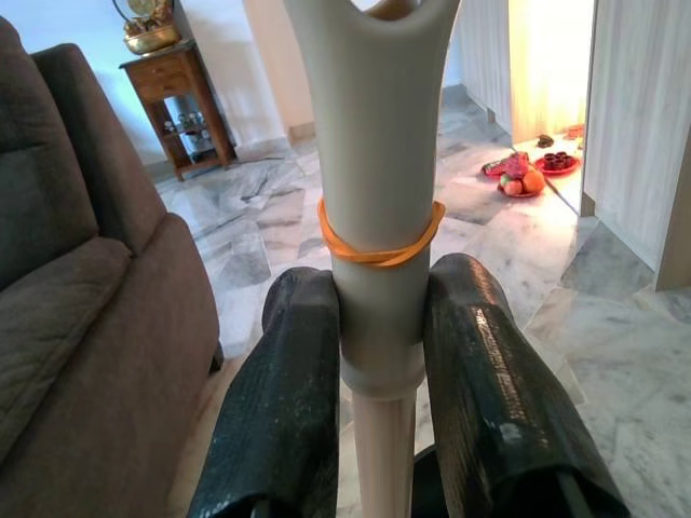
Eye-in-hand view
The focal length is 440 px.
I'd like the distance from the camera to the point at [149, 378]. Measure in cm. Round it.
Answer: Approximately 79 cm
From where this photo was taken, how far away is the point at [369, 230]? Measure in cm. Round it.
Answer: Approximately 8 cm
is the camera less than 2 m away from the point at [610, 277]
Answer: Yes
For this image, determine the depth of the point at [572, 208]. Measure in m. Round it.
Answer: Approximately 1.42 m
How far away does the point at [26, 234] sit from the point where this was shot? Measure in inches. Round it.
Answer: Approximately 31 in
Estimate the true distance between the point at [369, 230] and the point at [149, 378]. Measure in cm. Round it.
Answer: Approximately 84 cm
